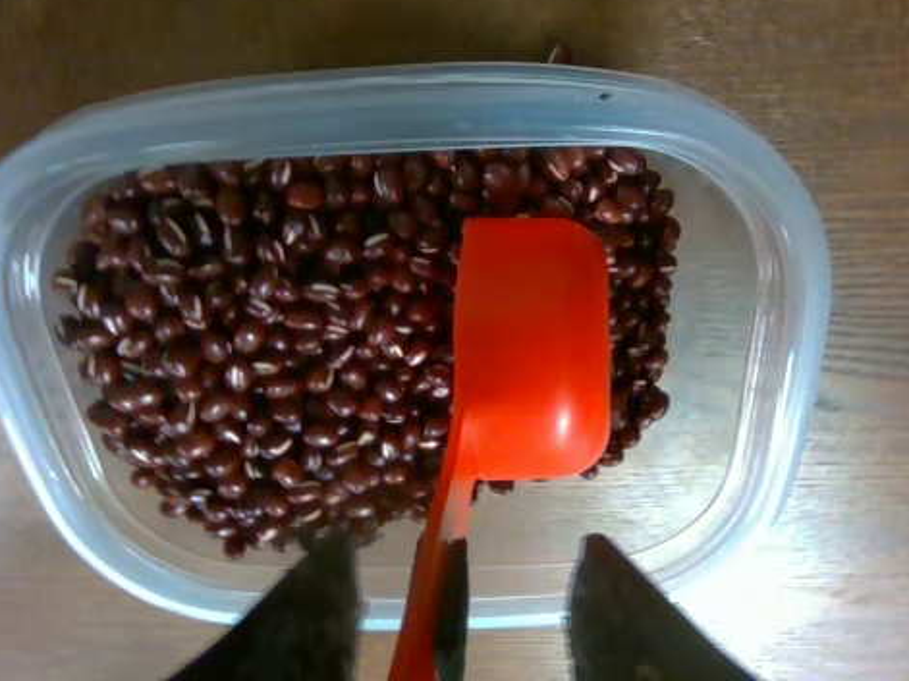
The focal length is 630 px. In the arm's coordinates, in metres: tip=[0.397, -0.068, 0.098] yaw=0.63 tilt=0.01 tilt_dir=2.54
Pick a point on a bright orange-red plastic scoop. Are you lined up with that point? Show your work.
Bright orange-red plastic scoop: at (531, 344)
Going straight down, the gripper lands at: (473, 464)
Offset right in the image ~ 0.010 m
Offset up in the image ~ 0.021 m
Image right, in the arm's axes = (cos(yaw), sin(yaw)) = (cos(0.63), sin(0.63)) = (0.808, 0.589)
Image up, in the arm's axes = (-sin(yaw), cos(yaw)) = (-0.589, 0.808)
Move = offset right * image right + offset up * image up = 0.010 * (0.808, 0.589) + 0.021 * (-0.589, 0.808) = (-0.004, 0.023) m
Target = tip + move = (0.397, -0.068) + (-0.004, 0.023) = (0.393, -0.045) m
Length of the move = sqrt((-0.004)**2 + 0.023**2) = 0.023 m
Lined up (within 0.02 m)? 0.023 >= 0.02, so no
